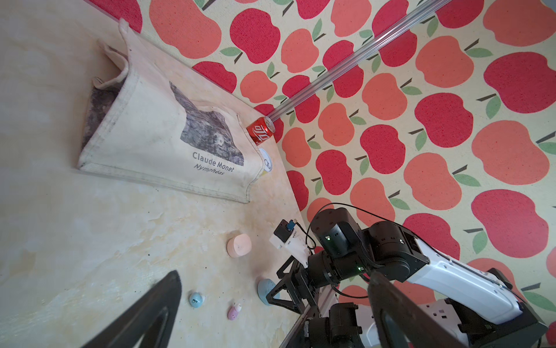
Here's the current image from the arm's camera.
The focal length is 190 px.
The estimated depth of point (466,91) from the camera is 25.8 inches.
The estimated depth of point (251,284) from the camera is 17.0 inches.
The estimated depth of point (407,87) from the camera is 29.3 inches.
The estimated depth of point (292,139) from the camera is 37.8 inches.
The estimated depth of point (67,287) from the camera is 8.2 inches.
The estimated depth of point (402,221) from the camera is 27.8 inches.
